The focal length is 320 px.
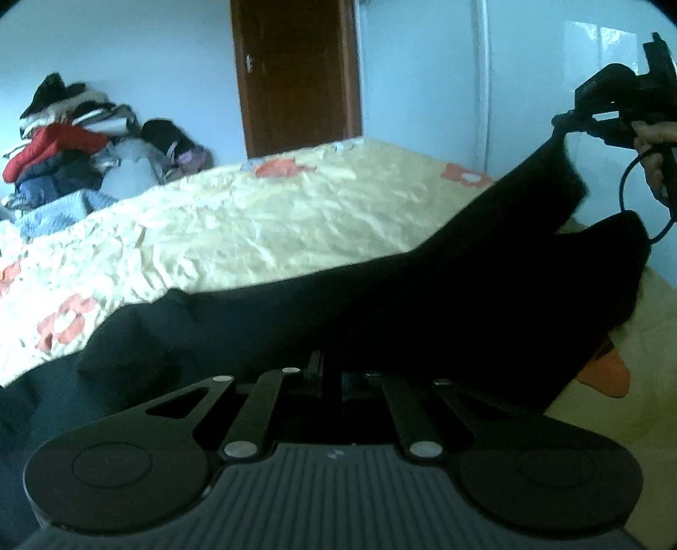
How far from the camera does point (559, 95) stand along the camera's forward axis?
47.2cm

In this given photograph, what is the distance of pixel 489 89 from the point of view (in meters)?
0.651

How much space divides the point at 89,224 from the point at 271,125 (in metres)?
2.029

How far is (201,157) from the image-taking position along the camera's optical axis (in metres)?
1.892

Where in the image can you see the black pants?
[381,296]

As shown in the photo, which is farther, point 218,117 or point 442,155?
point 218,117

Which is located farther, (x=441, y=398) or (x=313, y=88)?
(x=313, y=88)

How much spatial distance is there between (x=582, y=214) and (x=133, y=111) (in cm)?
252.2

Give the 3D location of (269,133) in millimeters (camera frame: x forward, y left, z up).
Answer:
(2189, 505, 1145)

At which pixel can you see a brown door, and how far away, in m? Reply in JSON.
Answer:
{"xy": [296, 76], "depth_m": 2.024}

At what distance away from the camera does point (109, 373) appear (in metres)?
0.161

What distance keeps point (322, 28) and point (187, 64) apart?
41.64 inches

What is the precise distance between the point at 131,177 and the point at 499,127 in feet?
5.765

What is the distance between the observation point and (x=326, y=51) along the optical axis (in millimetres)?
1993

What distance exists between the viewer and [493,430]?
0.202ft

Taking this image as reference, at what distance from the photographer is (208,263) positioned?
0.981ft

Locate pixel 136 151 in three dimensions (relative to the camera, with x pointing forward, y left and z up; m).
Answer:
(1.490, 1.188, 0.790)

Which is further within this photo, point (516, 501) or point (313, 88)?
point (313, 88)

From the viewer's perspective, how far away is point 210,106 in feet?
6.301
